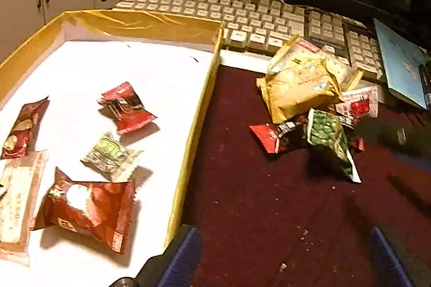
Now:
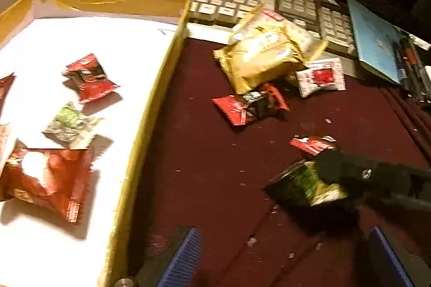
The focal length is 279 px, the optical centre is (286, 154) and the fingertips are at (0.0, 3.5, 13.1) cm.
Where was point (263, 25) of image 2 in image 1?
[300, 57]
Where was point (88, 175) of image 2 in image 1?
[131, 207]
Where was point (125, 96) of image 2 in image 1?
[162, 127]
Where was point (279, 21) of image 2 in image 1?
[315, 53]
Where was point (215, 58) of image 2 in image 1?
[257, 87]
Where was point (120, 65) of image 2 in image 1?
[156, 95]
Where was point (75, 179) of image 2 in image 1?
[119, 211]
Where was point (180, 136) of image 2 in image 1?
[216, 167]
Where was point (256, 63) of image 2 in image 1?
[293, 94]
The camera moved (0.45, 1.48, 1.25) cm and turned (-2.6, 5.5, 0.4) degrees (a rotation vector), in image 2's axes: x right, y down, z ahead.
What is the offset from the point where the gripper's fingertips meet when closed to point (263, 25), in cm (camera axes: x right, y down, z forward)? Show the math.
Match in image 1: (300, 57)
Lens distortion: too large to triangulate
Estimated depth ≈ 29.1 cm
Right of the camera ≈ -2.6 cm
Down from the camera ≈ -14.6 cm
From the fingertips = (right, down, depth) - fingertips = (-2.6, -14.6, 29.1) - (0.0, 3.5, 13.1) = (-2.6, -18.1, 16.0) cm
Is that point where the fingertips would close? no
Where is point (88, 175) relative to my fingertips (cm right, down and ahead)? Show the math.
Match in image 1: (131, 207)
Lens distortion: too large to triangulate
Estimated depth ≈ 13.4 cm
Right of the camera ≈ -11.6 cm
Down from the camera ≈ 1.3 cm
From the fingertips = (right, down, depth) - fingertips = (-11.6, 1.3, 13.4) - (0.0, 3.5, 13.1) = (-11.6, -2.2, 0.3) cm
Is that point where the fingertips would close? no
